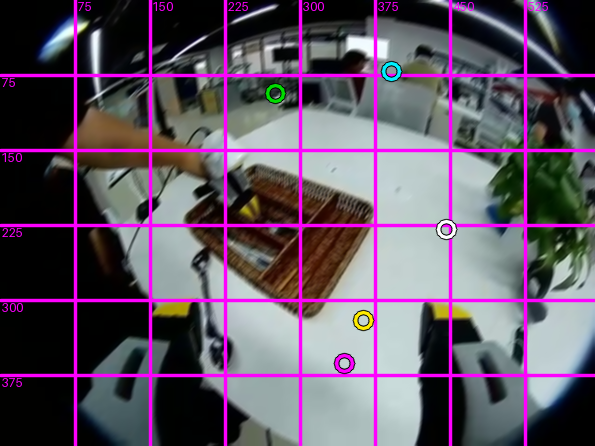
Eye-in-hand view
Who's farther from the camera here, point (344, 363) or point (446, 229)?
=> point (446, 229)
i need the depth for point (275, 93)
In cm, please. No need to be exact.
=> 511
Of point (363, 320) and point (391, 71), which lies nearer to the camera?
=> point (363, 320)
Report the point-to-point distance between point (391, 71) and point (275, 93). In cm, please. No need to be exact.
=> 346
